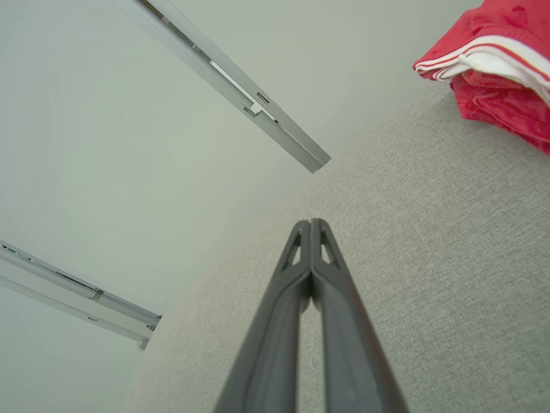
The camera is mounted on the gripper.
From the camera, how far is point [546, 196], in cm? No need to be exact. 16
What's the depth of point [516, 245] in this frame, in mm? 162
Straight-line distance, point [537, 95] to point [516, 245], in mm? 107
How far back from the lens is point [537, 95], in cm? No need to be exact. 18
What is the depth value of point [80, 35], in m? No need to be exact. 0.68
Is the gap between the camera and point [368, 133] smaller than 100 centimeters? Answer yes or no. Yes
